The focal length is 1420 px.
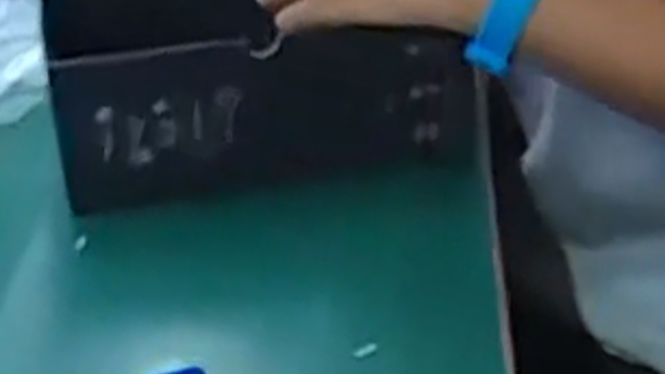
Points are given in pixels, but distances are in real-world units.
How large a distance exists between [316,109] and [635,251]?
9.44 inches

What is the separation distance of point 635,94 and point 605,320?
193mm

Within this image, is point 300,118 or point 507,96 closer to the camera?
point 300,118

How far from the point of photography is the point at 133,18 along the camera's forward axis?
0.88 m

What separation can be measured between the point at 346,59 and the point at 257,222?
0.348 ft

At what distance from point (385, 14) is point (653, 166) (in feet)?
0.64

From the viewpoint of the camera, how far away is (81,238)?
2.525 feet

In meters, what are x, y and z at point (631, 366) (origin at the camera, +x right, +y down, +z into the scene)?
(0.187, 0.112, 0.891)

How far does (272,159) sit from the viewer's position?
0.81m

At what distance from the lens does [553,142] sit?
92.3cm

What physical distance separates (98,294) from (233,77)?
0.14 meters

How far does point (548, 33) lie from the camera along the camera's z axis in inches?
29.41

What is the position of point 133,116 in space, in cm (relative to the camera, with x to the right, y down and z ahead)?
(-10.9, -3.9, 77.6)

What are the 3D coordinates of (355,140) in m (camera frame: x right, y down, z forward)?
(0.013, -0.027, 0.817)

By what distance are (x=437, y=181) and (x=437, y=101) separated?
1.99 inches

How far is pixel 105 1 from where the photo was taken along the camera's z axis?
2.918ft

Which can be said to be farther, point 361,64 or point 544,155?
point 544,155

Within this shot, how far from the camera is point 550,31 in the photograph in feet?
2.44

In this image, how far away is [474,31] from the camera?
792 millimetres

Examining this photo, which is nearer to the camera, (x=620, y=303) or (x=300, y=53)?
(x=300, y=53)

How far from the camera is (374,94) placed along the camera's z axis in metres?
0.81
